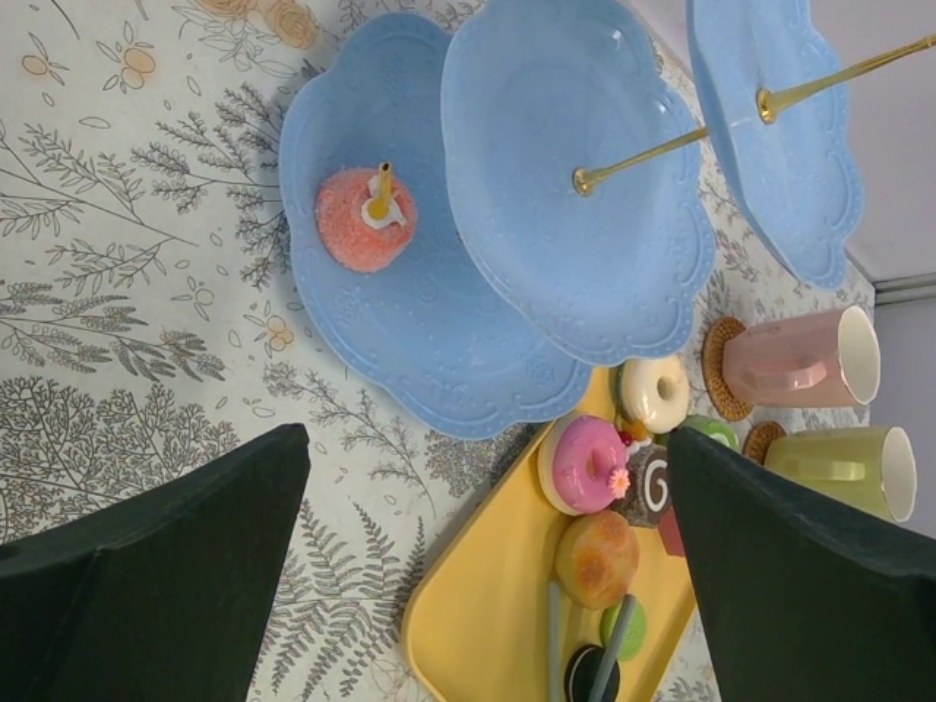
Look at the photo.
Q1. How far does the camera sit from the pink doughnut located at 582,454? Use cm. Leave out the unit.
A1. 40.9

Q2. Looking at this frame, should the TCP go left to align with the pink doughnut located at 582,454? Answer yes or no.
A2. No.

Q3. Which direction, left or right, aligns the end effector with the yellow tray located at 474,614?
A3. left

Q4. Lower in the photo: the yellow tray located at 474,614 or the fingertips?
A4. The yellow tray located at 474,614.

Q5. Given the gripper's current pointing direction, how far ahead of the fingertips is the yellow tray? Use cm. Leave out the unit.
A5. 4.3

